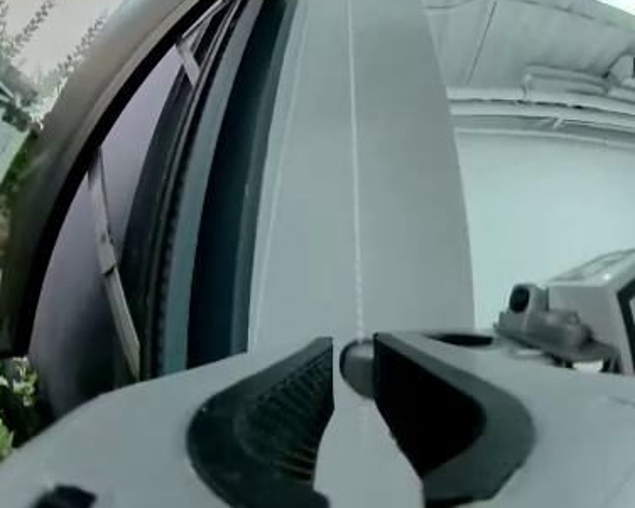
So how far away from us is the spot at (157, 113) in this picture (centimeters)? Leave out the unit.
30.7
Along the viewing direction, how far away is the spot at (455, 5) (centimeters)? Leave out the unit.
90.5
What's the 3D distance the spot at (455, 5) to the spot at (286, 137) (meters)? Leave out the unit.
1.607
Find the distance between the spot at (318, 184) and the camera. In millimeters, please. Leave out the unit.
273
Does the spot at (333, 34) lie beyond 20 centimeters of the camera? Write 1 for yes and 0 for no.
1
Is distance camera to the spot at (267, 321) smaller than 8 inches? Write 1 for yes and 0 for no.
0
